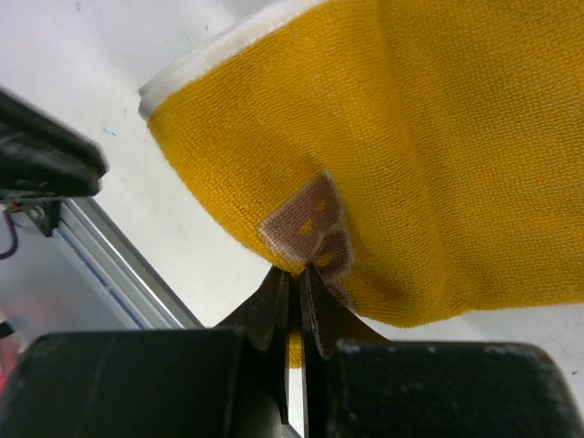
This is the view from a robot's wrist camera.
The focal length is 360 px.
How much further from the camera does the surface at x=120, y=151 appear to be than the surface at x=123, y=63? (Unit: cm) Roughly is fine. Just the number.

4

